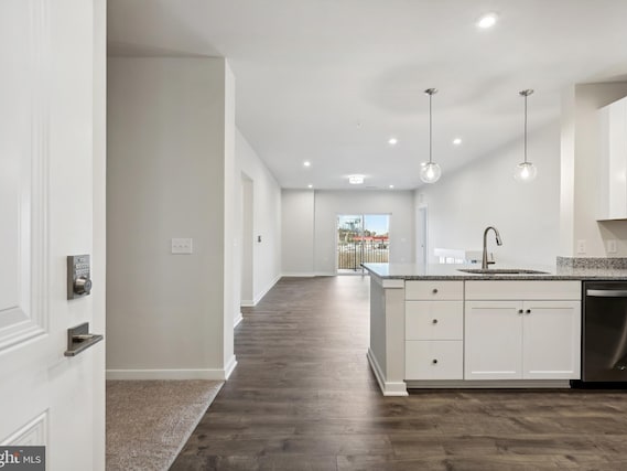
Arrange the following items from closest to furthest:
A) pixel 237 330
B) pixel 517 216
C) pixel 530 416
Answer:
pixel 530 416 → pixel 237 330 → pixel 517 216

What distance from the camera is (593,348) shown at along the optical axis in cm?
248

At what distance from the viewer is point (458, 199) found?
7181 millimetres

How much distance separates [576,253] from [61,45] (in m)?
3.85

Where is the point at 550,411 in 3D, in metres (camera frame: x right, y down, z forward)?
(1.65, 1.22, 2.20)

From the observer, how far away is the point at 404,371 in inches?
98.4

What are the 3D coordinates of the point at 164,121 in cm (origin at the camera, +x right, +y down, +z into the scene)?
(-124, -95, 274)

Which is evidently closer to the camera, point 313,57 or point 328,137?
point 313,57

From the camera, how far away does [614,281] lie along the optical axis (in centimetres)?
247

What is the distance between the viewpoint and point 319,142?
16.9ft

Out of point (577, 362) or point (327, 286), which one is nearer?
point (577, 362)

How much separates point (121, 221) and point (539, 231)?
5.15m

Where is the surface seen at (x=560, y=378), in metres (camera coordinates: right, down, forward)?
(1.95, 1.13, 2.50)

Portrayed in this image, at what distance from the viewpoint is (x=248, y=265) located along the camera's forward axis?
5.61 metres

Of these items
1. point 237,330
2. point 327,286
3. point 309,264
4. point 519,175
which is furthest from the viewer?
point 309,264

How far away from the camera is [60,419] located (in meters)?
0.78

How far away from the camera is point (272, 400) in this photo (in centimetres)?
239

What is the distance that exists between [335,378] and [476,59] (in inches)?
116

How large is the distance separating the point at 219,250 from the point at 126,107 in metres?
1.41

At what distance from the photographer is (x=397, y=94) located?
3.37 metres

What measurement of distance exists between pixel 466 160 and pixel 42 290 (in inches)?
272

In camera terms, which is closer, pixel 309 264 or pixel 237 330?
pixel 237 330

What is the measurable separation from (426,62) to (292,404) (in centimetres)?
294
